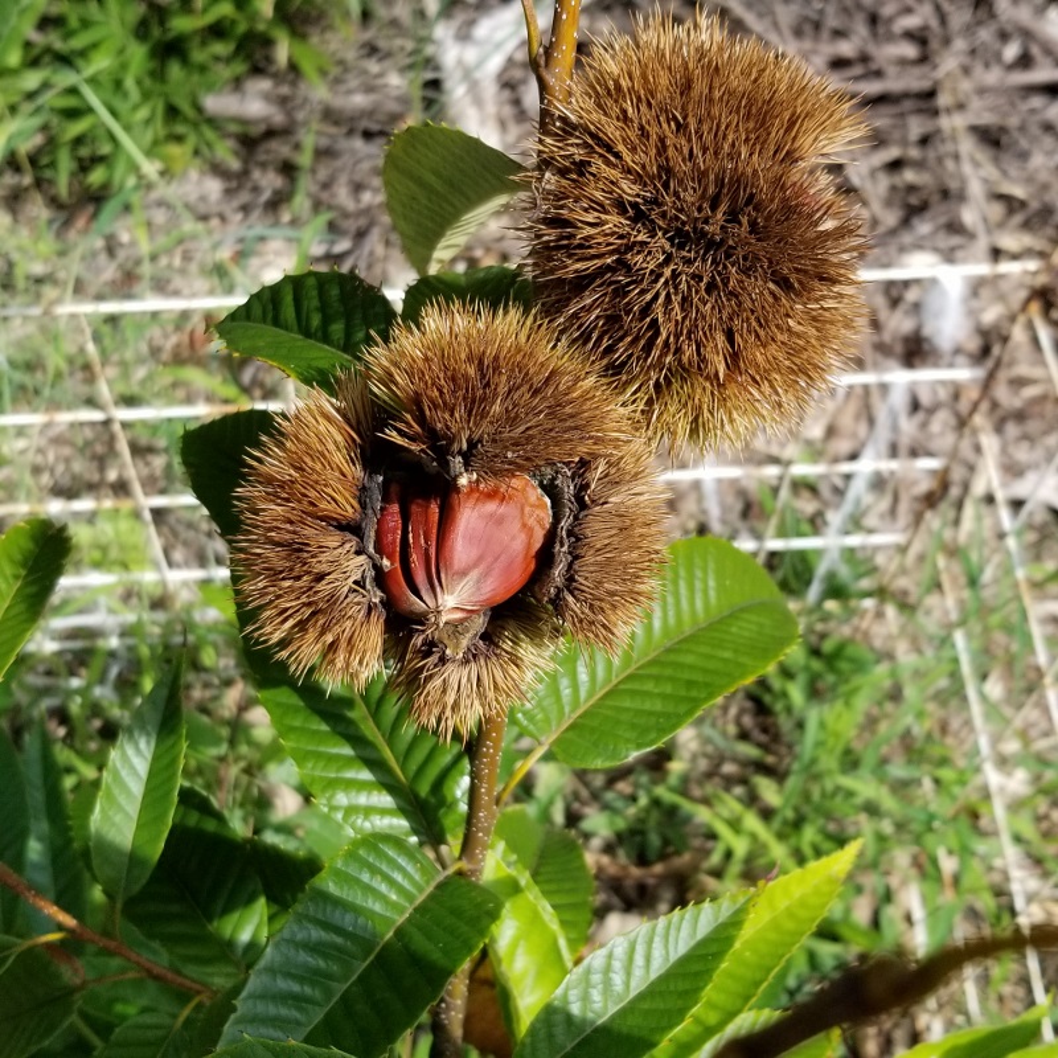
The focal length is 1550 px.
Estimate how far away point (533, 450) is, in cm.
28.0
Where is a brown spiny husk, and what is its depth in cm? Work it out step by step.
Pixel: (455, 438)
Edges: (245, 605), (634, 422)
Span in pixels = sqrt((634 - 245)**2 + (605 - 422)**2) = 430 px
Physical span ~ 7.9 cm
Depth = focal length * physical span / span in pixels = 1550 * 7.9 / 430 = 28.5 cm
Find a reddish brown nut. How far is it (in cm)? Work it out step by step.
Pixel: (459, 545)
Edges: (382, 569), (550, 516)
Span in pixels = sqrt((550 - 382)**2 + (569 - 516)**2) = 176 px
Physical span ~ 3.2 cm
Depth = focal length * physical span / span in pixels = 1550 * 3.2 / 176 = 28.2 cm
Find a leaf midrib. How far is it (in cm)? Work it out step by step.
Pixel: (648, 660)
Edges: (542, 739), (780, 599)
Span in pixels = sqrt((780 - 542)**2 + (739 - 599)**2) = 276 px
Physical span ~ 6.1 cm
Depth = focal length * physical span / span in pixels = 1550 * 6.1 / 276 = 34.3 cm
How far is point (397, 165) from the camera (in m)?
0.30
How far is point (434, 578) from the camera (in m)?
0.28
